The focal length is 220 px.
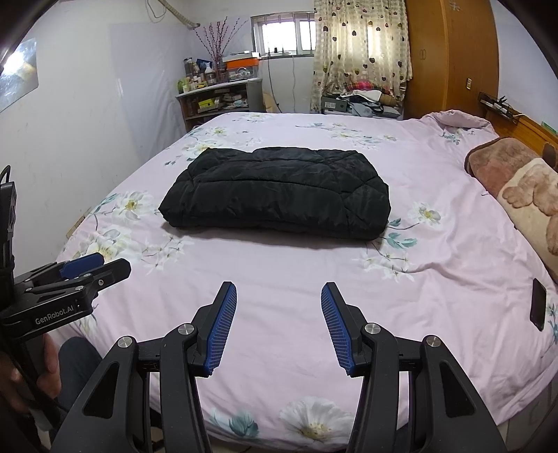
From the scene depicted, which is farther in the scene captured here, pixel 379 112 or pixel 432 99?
pixel 379 112

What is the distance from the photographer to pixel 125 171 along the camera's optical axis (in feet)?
3.865

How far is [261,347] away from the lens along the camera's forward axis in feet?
0.897

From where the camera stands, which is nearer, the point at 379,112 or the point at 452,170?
the point at 452,170

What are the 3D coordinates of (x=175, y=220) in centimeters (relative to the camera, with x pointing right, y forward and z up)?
(-22.7, 44.1, 3.3)

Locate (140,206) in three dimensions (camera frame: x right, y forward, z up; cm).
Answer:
(-38.6, 51.4, 8.0)

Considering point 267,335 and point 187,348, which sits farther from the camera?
point 267,335

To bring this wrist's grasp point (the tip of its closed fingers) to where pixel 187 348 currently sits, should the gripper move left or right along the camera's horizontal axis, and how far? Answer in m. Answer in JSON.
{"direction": "left", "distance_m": 0.035}

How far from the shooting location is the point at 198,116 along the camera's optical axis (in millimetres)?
1689

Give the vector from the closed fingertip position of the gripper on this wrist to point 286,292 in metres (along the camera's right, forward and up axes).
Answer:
(0.014, 0.211, -0.057)

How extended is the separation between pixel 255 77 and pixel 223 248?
195.4cm

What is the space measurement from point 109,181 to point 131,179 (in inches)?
28.95

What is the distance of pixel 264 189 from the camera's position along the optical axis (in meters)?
0.399

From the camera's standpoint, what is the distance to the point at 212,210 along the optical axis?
41.1 centimetres

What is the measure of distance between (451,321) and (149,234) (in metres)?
0.654

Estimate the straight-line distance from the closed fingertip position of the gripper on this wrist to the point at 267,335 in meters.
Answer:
0.192

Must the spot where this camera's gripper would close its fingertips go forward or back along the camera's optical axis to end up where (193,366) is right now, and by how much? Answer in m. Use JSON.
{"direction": "back", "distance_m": 0.068}

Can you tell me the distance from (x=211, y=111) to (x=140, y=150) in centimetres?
76.7

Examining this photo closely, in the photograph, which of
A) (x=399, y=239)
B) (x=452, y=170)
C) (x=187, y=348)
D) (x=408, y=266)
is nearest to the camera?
(x=187, y=348)

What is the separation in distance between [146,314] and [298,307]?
0.262m

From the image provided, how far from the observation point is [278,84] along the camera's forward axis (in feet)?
5.748

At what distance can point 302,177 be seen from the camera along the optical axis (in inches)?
16.02

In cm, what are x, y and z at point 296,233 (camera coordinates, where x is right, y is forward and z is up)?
(3.9, 43.8, 0.2)

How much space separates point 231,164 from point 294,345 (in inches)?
15.14

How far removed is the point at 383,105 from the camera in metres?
1.425

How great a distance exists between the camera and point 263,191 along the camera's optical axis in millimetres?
399

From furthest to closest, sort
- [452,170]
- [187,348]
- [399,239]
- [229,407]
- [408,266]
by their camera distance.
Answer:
[452,170], [399,239], [408,266], [229,407], [187,348]
